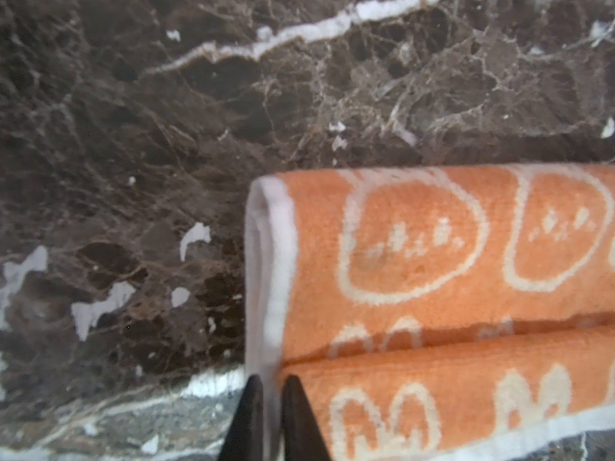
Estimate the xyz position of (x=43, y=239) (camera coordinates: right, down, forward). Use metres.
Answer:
(-0.076, 0.002, 0.080)

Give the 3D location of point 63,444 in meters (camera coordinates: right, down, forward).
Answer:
(-0.079, 0.065, 0.093)

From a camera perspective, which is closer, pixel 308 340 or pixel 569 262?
pixel 308 340

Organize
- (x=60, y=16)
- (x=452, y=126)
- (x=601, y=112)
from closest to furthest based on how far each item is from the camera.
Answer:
(x=60, y=16) → (x=452, y=126) → (x=601, y=112)

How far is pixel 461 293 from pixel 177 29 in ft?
0.375

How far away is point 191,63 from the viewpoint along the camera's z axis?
0.085 meters

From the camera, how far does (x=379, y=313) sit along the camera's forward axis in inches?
3.75

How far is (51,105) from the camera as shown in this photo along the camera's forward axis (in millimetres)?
74

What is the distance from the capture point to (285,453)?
7.1 centimetres

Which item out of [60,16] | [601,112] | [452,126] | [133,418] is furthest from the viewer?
[601,112]

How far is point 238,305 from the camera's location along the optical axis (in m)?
0.105

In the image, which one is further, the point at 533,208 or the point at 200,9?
the point at 533,208

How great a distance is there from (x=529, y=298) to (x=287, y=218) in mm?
99

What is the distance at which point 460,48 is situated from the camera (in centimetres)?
11.6

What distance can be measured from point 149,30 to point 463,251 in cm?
10.8

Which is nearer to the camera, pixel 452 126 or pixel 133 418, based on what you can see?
pixel 133 418

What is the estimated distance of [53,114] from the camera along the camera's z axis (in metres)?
0.075

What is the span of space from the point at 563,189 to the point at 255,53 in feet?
0.353

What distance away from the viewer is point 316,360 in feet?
0.302

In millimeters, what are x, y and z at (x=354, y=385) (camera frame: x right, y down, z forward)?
(13, 42, 93)

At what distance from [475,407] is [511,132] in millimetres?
97

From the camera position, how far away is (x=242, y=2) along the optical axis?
0.284ft

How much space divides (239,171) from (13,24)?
0.222ft
